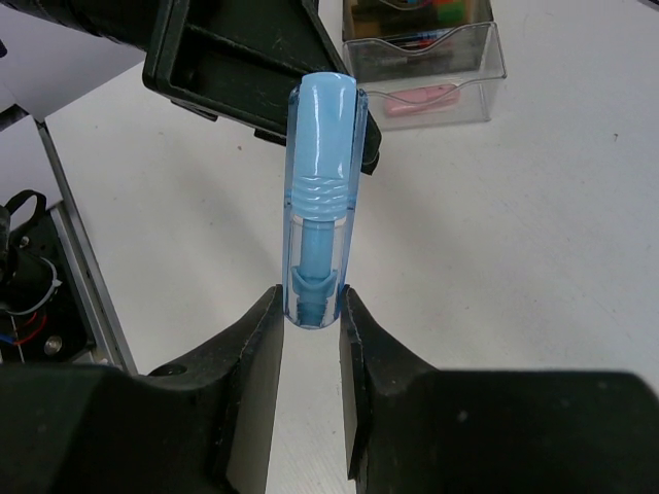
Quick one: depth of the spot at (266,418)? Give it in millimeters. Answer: Approximately 106 mm.
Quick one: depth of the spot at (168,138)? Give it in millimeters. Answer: Approximately 519 mm.
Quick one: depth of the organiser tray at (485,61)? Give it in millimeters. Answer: Approximately 458 mm.
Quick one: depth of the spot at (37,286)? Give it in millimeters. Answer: Approximately 414 mm.
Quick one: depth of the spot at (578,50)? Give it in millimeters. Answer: Approximately 460 mm.
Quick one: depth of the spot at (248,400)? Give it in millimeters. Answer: Approximately 82 mm.
